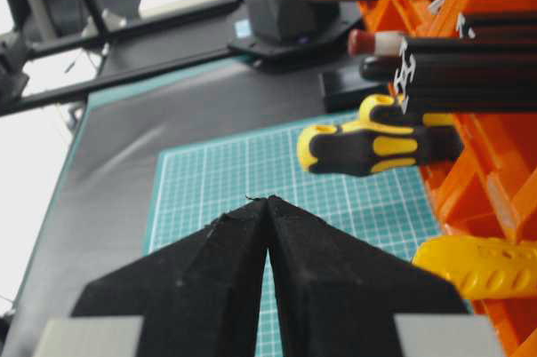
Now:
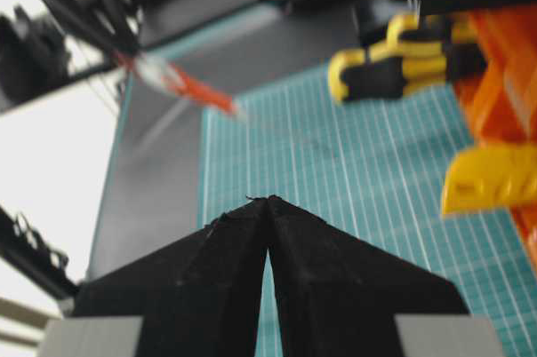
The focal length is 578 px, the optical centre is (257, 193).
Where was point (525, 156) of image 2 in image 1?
[492, 251]
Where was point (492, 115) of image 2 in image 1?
[459, 205]
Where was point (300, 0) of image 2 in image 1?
[269, 58]
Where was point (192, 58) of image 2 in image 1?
[154, 99]
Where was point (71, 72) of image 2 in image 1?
[26, 95]
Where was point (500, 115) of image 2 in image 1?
[467, 205]
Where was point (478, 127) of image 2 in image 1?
[444, 212]
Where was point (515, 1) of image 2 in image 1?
[505, 103]
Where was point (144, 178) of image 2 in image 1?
[89, 215]
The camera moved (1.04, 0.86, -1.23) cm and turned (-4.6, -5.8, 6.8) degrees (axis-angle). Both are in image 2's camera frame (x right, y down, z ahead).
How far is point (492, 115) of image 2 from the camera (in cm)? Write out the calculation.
Same point in image 1: (459, 205)
Lens distortion: small
Without the rotation = (459, 205) rotated by (4.6, 5.8, -6.8) degrees = (525, 129)
Parallax in x = 525 − 492 = 33 px
Pixels from centre = 525 − 257 = 268 px
Depth = (focal length × move right − pixels from centre × move ahead) / parallax = (578 × 1.04 − 268 × (-1.23)) / 33 = (601.12 − (-329.64)) / 33 = 930.76 / 33 = 28.2 cm
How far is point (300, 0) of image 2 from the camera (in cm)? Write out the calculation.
Same point in image 1: (269, 58)
Lens distortion: small
Without the rotation = (269, 58) rotated by (4.6, 5.8, -6.8) degrees = (309, 3)
Parallax in x = 309 − 300 = 9 px, too small to triangulate
Estimated depth ≈ 72.1 cm
